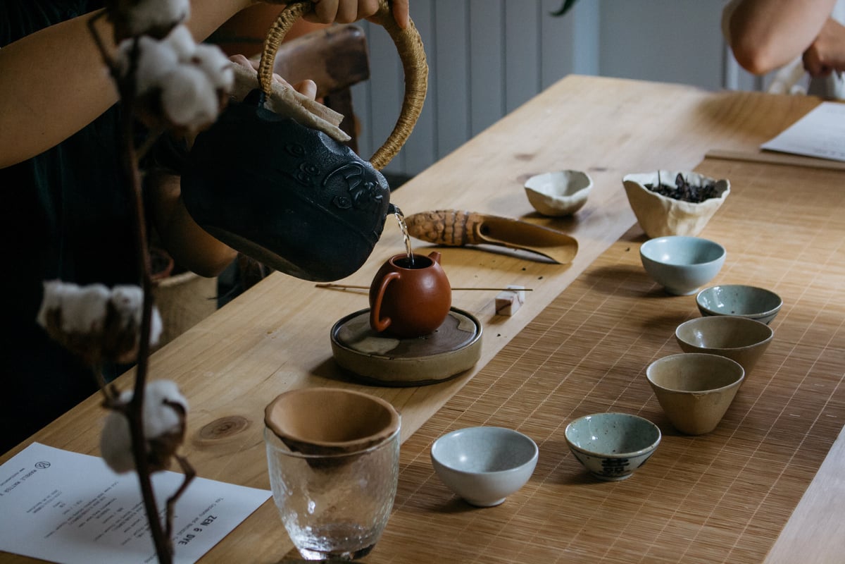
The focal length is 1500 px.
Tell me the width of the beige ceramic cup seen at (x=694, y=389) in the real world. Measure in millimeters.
65

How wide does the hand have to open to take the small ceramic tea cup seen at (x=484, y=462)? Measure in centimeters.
7.3

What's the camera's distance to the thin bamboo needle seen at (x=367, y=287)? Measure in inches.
53.3

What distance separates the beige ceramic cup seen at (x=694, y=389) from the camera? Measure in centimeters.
113.9

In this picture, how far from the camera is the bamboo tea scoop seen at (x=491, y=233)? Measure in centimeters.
145.3

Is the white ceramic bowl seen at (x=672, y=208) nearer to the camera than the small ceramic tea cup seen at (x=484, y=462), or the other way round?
small ceramic tea cup

